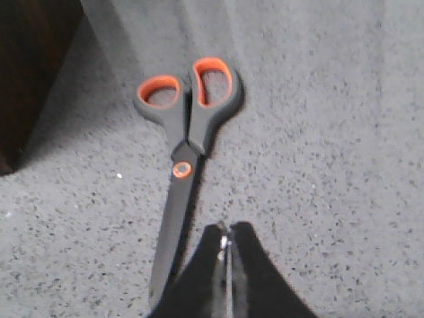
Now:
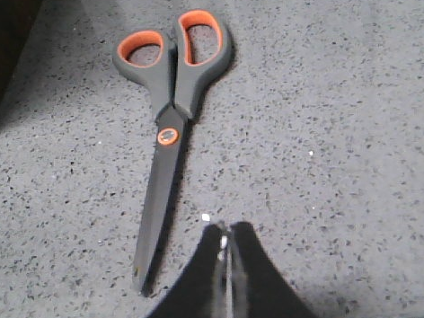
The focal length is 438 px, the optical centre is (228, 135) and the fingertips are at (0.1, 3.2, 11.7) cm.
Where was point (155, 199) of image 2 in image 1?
[170, 226]
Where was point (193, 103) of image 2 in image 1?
[205, 140]
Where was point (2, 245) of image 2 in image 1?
[27, 269]
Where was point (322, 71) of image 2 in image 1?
[324, 112]
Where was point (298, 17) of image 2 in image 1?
[302, 64]
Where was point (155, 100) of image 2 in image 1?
[171, 137]
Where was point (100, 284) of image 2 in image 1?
[118, 304]
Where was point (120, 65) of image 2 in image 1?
[139, 106]
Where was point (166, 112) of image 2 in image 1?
[181, 148]
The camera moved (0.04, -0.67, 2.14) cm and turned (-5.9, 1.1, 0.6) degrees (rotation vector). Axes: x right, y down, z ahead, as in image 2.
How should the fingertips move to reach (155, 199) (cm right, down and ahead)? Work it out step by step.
Match in image 1: (170, 226)
Lens distortion: small, but the parallax is too slight for a reliable depth
Depth ≈ 20.8 cm
Right of the camera = (x - centre x) × depth / focal length = (155 - 228) × 20.8 / 438 = -3.5 cm
Down from the camera = (y - centre y) × depth / focal length = (199 - 135) × 20.8 / 438 = 3.0 cm
Offset = (right, down, depth) - fingertips = (-3.5, 3.0, 20.8) - (0.1, 3.2, 11.7) = (-3.6, -0.2, 9.1) cm
Between the fingers? no
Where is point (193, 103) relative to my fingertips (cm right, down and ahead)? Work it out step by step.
Match in image 1: (205, 140)
Lens distortion: small
With the camera's turn undone = (205, 140) rotated by (5.9, -1.1, -0.6) degrees = (196, 95)
Shift in y = 95 - 103 = -8 px, too small to triangulate
Depth ≈ 24.7 cm
Right of the camera = (x - centre x) × depth / focal length = (193 - 228) × 24.7 / 438 = -2.0 cm
Down from the camera = (y - centre y) × depth / focal length = (103 - 135) × 24.7 / 438 = -1.8 cm
Offset = (right, down, depth) - fingertips = (-2.0, -1.8, 24.7) - (0.1, 3.2, 11.7) = (-2.1, -5.0, 13.0) cm
Between the fingers? no
